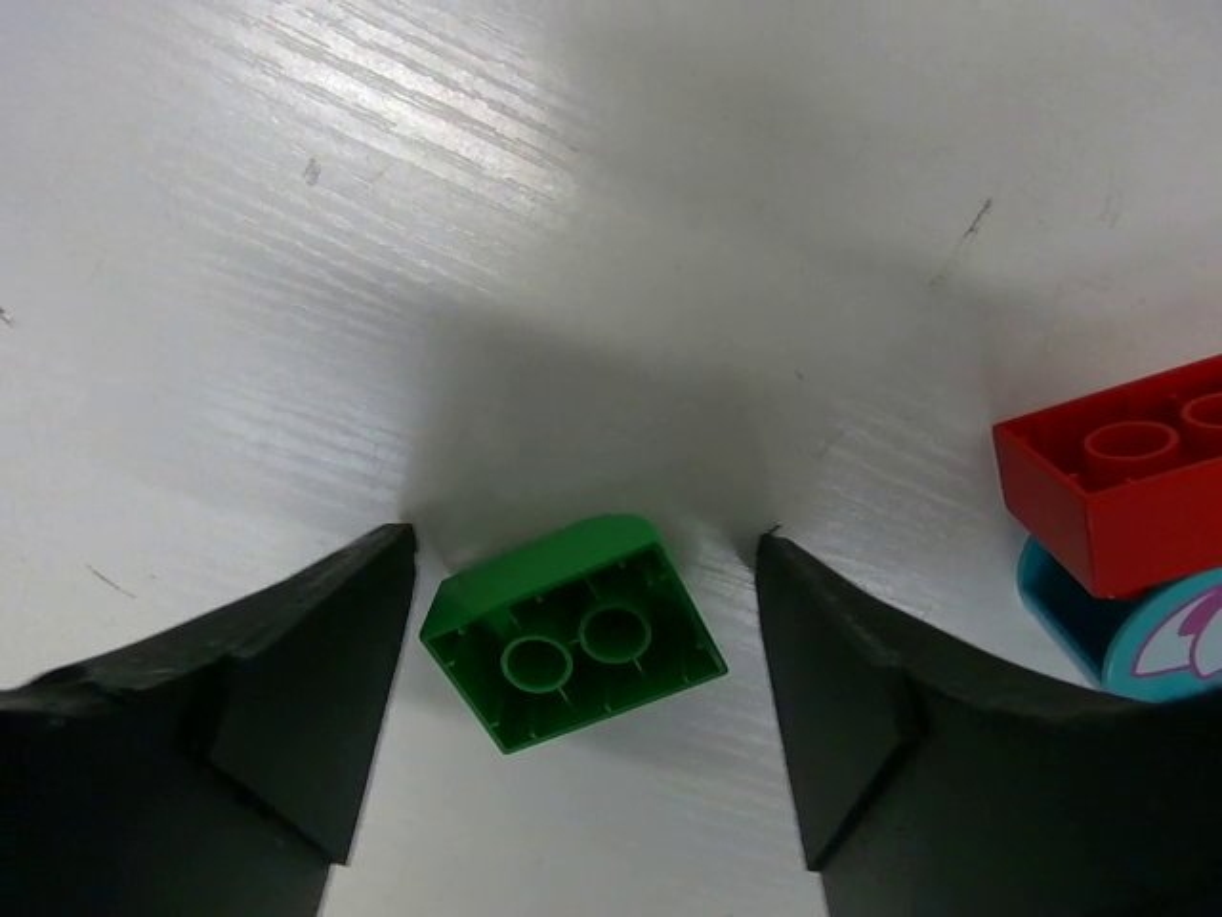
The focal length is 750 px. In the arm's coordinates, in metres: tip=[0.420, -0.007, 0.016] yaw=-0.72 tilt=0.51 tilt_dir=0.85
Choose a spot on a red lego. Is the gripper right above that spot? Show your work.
Red lego: at (1110, 472)
Spot straight below the gripper: (580, 549)
Error right in the picture ≈ 0.088 m
Error up in the picture ≈ 0.024 m
Picture right, in the arm's axes = (cos(yaw), sin(yaw)) = (cos(-0.72), sin(-0.72)) = (0.752, -0.659)
Picture up, in the arm's axes = (-sin(yaw), cos(yaw)) = (0.659, 0.752)
Move = error right × picture right + error up × picture up = 0.088 × (0.752, -0.659) + 0.024 × (0.659, 0.752) = (0.082, -0.040) m
New position = tip + move = (0.420, -0.007) + (0.082, -0.040) = (0.502, -0.047) m
Length of the move = √(0.082² + (-0.040)²) = 0.091 m
Lined up (within 0.02 m)? 0.091 ≥ 0.02, so no
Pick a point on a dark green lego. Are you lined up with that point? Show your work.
Dark green lego: at (575, 629)
Spot straight below the gripper: (580, 549)
Error right in the picture ≈ -0.001 m
Error up in the picture ≈ -0.010 m
Picture right, in the arm's axes = (cos(yaw), sin(yaw)) = (cos(-0.72), sin(-0.72)) = (0.752, -0.659)
Picture up, in the arm's axes = (-sin(yaw), cos(yaw)) = (0.659, 0.752)
Move = error right × picture right + error up × picture up = -0.001 × (0.752, -0.659) + (-0.010) × (0.659, 0.752) = (-0.007, -0.007) m
New position = tip + move = (0.420, -0.007) + (-0.007, -0.007) = (0.413, -0.014) m
Length of the move = √((-0.007)² + (-0.007)²) = 0.010 m
Lined up (within 0.02 m)? 0.010 < 0.02, so yes
